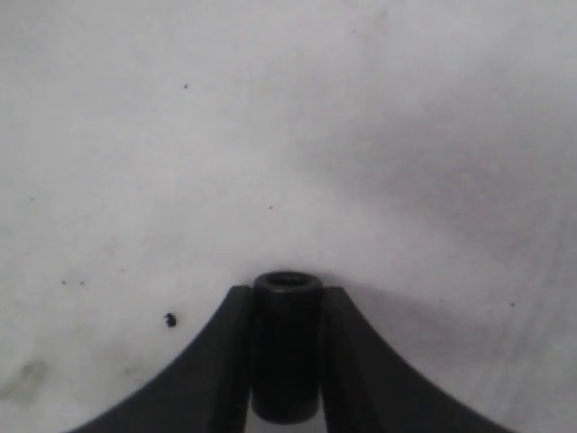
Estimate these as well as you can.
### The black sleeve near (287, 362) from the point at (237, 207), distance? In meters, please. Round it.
0.05

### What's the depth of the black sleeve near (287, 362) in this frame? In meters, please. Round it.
0.11

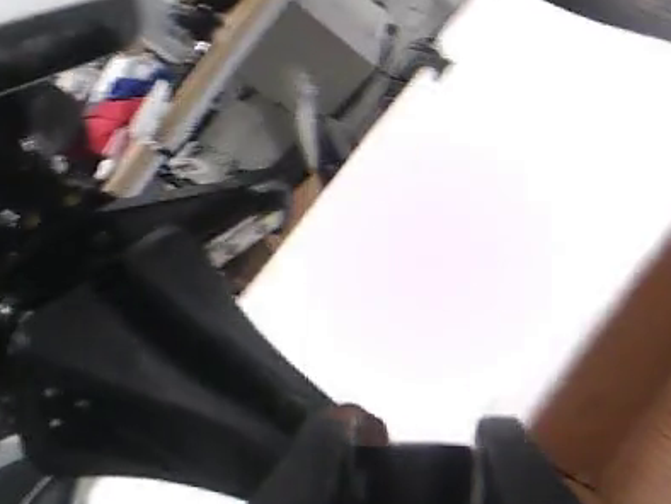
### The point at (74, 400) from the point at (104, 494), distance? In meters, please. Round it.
0.64

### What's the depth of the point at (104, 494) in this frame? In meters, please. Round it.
0.81

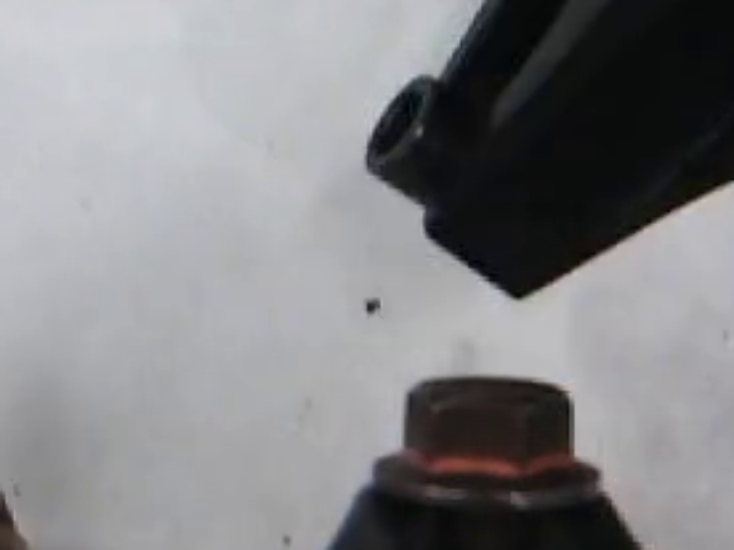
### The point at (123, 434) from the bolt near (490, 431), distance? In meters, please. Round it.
0.15

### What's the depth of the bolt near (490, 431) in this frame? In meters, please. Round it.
0.10

